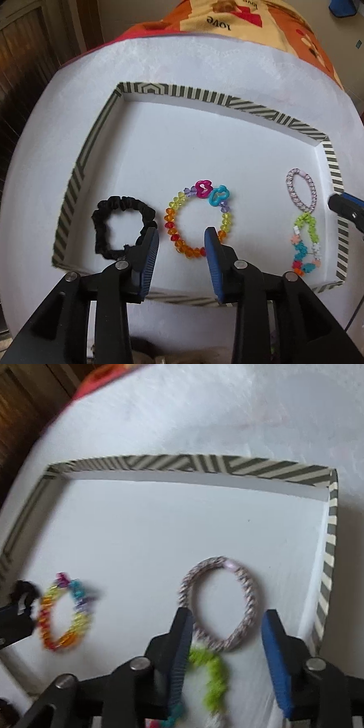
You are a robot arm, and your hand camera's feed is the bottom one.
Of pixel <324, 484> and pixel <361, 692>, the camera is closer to pixel <361, 692>.
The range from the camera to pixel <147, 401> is 26.2 cm.
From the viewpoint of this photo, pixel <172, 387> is 24.7 cm away.
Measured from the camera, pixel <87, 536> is 24.7 cm away.
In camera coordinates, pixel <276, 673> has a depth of 7.6 cm.
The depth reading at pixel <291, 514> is 17.3 cm.
